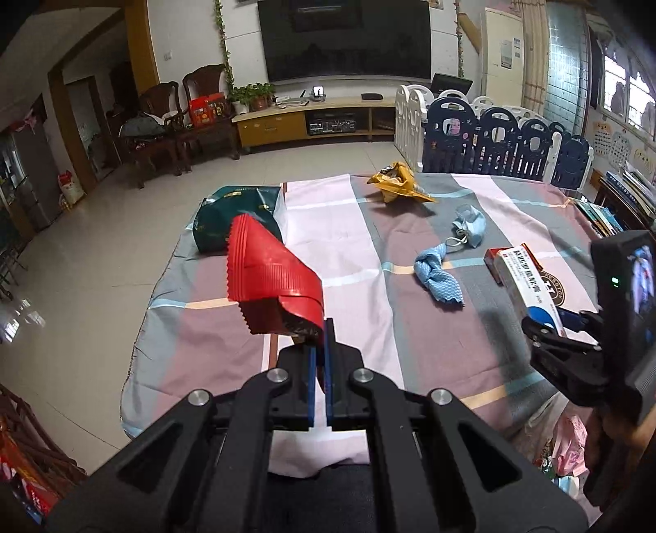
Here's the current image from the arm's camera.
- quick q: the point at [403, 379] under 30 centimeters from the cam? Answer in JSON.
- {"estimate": true}
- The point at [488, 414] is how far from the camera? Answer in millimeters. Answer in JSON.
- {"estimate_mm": 184}
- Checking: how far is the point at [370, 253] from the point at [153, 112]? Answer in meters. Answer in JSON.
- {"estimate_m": 3.029}
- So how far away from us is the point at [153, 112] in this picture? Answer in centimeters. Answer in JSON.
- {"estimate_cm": 199.5}
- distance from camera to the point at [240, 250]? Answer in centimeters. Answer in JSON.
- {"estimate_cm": 8.6}
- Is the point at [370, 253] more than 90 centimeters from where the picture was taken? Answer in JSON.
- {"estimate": false}
